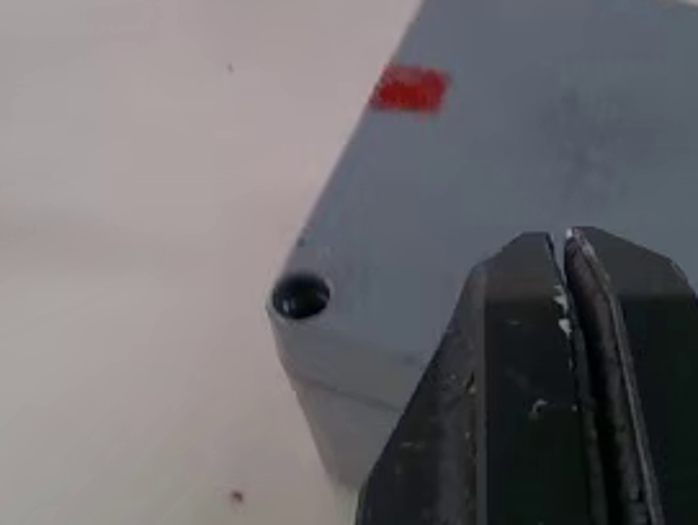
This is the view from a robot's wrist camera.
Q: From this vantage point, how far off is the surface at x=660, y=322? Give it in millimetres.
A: ~70 mm
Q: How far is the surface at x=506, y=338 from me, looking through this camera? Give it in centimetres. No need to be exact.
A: ~7 cm
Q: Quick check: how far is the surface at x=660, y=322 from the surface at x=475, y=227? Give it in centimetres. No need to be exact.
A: ~6 cm
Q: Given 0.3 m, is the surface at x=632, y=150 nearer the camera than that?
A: yes
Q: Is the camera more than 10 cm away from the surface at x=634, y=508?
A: no
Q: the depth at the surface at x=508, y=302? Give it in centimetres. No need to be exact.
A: ~7 cm
